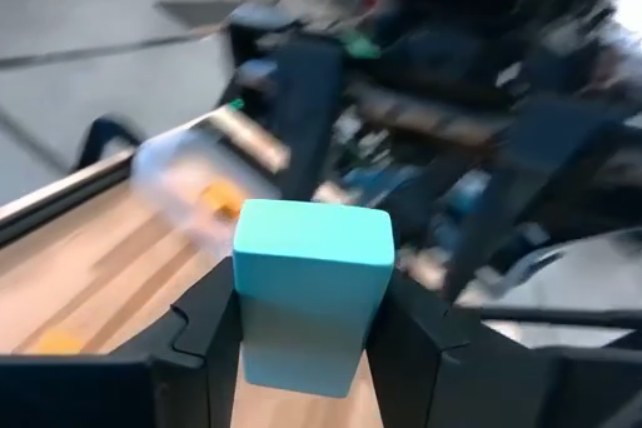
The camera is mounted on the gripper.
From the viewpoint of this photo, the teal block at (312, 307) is 8.2 centimeters away.
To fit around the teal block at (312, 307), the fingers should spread 3.0 centimeters.
